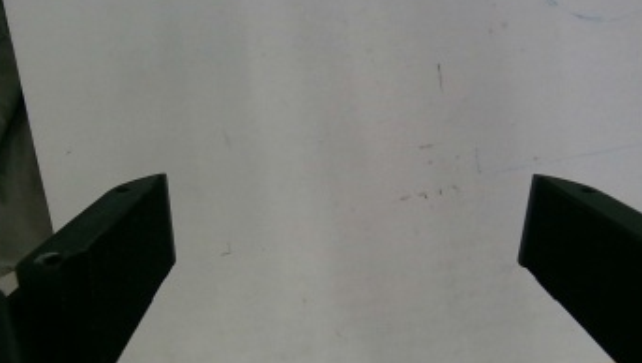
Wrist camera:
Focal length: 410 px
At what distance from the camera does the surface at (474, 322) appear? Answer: 23.8 cm.
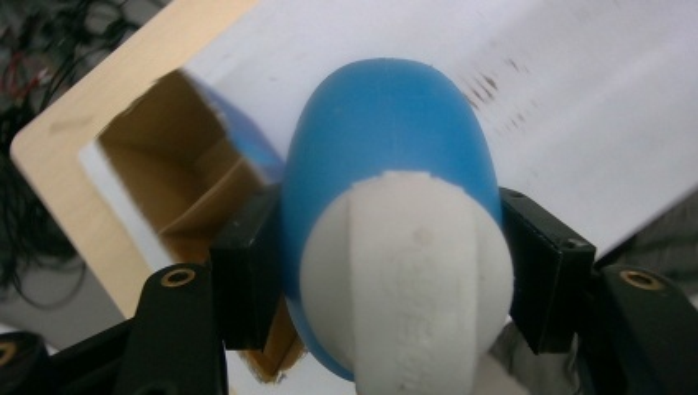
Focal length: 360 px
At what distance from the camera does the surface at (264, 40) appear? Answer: 45.1 cm.
